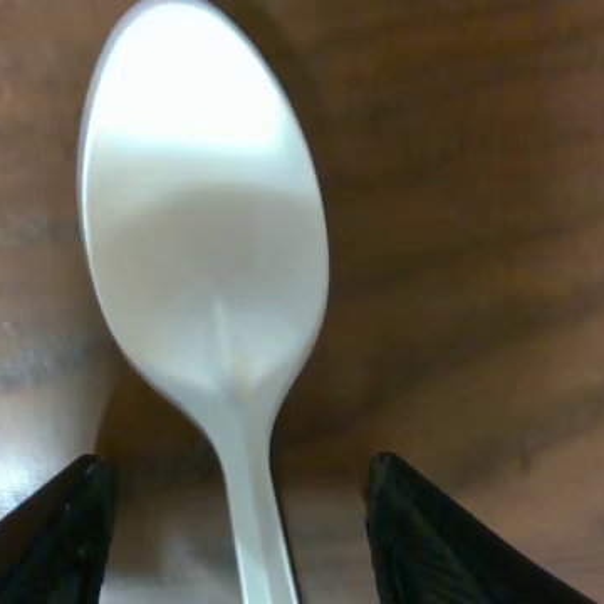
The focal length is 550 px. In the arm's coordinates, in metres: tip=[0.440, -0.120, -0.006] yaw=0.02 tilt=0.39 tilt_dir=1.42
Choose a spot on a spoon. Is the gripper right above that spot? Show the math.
Spoon: pixel (198, 192)
Where the gripper would land: (227, 490)
Gap right in the image ≈ -0.006 m
Gap up in the image ≈ 0.052 m
Image right, in the arm's axes = (cos(yaw), sin(yaw)) = (cos(0.02), sin(0.02)) = (1.000, 0.020)
Image up, in the arm's axes = (-sin(yaw), cos(yaw)) = (-0.020, 1.000)
Move = gap right × image right + gap up × image up = -0.006 × (1.000, 0.020) + 0.052 × (-0.020, 1.000) = (-0.007, 0.052) m
New position = tip + move = (0.440, -0.120) + (-0.007, 0.052) = (0.433, -0.068) m
Length of the move = √((-0.007)² + 0.052²) = 0.052 m
Lined up (within 0.02 m)? 0.052 ≥ 0.02, so no
